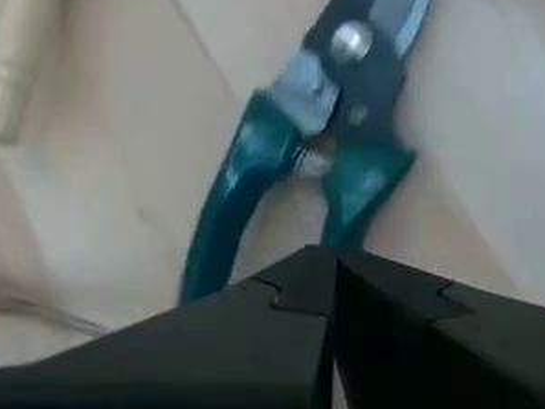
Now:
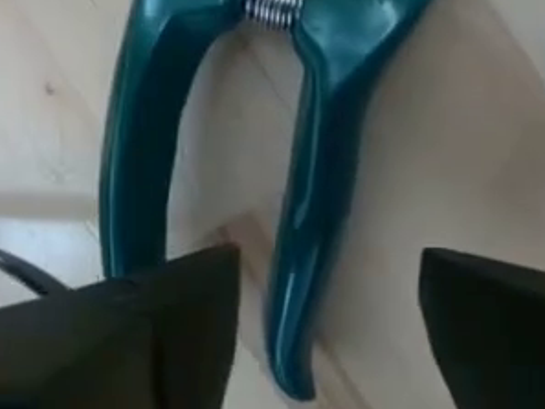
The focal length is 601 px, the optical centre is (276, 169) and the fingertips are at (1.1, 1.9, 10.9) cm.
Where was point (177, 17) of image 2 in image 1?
[252, 167]
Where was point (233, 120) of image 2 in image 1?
[274, 241]
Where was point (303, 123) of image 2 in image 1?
[326, 240]
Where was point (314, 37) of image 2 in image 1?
[335, 189]
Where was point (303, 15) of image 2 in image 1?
[329, 175]
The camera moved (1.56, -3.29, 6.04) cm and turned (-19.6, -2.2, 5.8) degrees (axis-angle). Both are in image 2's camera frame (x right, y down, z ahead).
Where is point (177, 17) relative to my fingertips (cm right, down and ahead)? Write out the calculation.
Same point in image 1: (252, 167)
Lens distortion: small
Without the rotation = (252, 167) rotated by (19.6, 2.2, -5.8) degrees = (263, -45)
Shift in x = 263 - 177 = 86 px
Pixels from centre = 263 - 276 = -13 px
Depth = (focal length * move right - pixels from centre * move ahead) / shift = (601 * 1.56 - (-13) * 6.04) / 86 = (937.56 - (-78.52)) / 86 = 1016.08 / 86 = 11.8 cm
Right of the camera = (x - centre x) * depth / focal length = (177 - 276) * 11.8 / 601 = -1.9 cm
Down from the camera = (y - centre y) * depth / focal length = (17 - 169) * 11.8 / 601 = -3.0 cm
Offset = (right, down, depth) - fingertips = (-1.9, -3.0, 11.8) - (1.1, 1.9, 10.9) = (-3.0, -4.9, 0.9) cm
Between the fingers? no
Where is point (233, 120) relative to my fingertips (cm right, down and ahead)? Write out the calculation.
Same point in image 1: (274, 241)
Lens distortion: small
Without the rotation = (274, 241) rotated by (19.6, 2.2, -5.8) degrees = (294, 32)
Shift in y = 32 - 120 = -88 px
Pixels from centre = 32 - 169 = -137 px
Depth = (focal length * move down - pixels from centre * move ahead) / shift = (601 * (-3.29) - (-137) * 6.04) / (-88) = (-1977.29 - (-827.48)) / (-88) = -1149.81 / (-88) = 13.1 cm
Right of the camera = (x - centre x) * depth / focal length = (233 - 276) * 13.1 / 601 = -0.9 cm
Down from the camera = (y - centre y) * depth / focal length = (120 - 169) * 13.1 / 601 = -1.1 cm
Offset = (right, down, depth) - fingertips = (-0.9, -1.1, 13.1) - (1.1, 1.9, 10.9) = (-2.0, -3.0, 2.2) cm
Between the fingers? no
